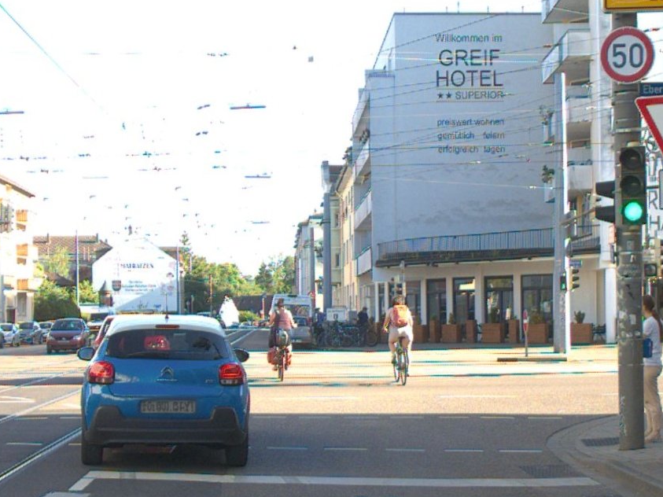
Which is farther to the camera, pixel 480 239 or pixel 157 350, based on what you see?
pixel 480 239

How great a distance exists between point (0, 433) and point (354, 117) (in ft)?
204

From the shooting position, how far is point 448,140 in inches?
2563

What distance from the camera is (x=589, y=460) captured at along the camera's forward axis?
529 inches

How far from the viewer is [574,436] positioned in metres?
16.3

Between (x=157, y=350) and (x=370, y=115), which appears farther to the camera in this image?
(x=370, y=115)

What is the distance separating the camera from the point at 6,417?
1939cm

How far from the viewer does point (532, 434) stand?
16.4m

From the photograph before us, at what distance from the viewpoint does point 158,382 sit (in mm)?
12153

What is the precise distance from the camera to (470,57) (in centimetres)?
6537

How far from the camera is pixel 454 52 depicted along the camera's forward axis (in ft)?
214

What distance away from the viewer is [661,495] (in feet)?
35.3

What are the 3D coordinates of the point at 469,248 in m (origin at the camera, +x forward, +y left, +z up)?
(64.89, -7.06, -0.01)

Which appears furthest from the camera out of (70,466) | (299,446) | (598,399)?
(598,399)

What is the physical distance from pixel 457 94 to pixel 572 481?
54251mm

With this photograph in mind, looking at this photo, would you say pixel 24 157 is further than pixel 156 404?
Yes

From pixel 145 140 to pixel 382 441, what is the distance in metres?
18.0

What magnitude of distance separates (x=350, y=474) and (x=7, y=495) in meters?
3.58

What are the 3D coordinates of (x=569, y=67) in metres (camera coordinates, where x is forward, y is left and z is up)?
(58.44, -10.85, 7.88)

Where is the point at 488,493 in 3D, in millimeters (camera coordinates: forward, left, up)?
(11371, -1417, -2102)

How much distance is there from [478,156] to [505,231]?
3.88 m

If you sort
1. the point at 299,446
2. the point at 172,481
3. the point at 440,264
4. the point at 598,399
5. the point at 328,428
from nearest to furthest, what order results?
the point at 172,481 < the point at 299,446 < the point at 328,428 < the point at 598,399 < the point at 440,264

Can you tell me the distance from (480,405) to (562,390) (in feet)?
13.0
